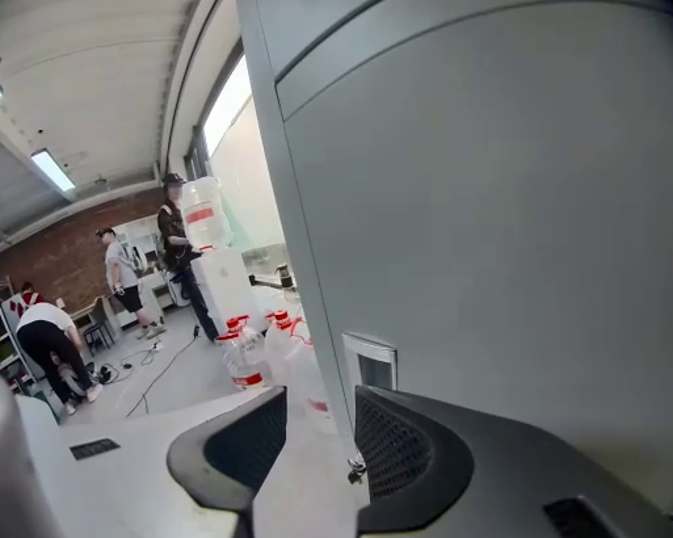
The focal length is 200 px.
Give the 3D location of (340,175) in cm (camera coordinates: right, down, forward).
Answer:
(0.2, -4.7, 9.5)

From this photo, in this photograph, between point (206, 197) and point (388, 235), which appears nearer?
point (388, 235)

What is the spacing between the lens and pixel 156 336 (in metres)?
1.983

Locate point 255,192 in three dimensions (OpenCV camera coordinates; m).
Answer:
(-0.682, -0.667, 1.581)

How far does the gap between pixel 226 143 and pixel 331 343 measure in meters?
2.289

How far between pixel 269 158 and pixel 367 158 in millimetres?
83

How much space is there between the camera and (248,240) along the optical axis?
6.376 feet

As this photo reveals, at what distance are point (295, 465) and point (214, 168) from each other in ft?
9.248

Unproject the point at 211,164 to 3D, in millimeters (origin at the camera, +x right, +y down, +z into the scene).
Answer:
(-1501, -1326, 2073)

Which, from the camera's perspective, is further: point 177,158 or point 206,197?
point 177,158

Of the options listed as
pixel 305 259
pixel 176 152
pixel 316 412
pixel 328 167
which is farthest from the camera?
pixel 176 152

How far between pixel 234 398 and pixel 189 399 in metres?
0.399

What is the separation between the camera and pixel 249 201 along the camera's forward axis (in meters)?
1.684

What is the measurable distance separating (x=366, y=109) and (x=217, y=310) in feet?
4.405

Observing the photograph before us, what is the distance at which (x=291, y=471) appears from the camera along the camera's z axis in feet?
1.814

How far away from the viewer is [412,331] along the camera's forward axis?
96mm

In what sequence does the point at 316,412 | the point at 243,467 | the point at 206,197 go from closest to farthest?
1. the point at 243,467
2. the point at 316,412
3. the point at 206,197

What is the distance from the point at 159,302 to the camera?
2929mm

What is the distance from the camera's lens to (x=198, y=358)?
1407mm

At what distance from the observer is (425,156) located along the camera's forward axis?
0.068m

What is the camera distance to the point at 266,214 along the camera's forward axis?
5.118 feet

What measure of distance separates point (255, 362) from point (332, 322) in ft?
3.051

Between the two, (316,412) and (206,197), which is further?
(206,197)
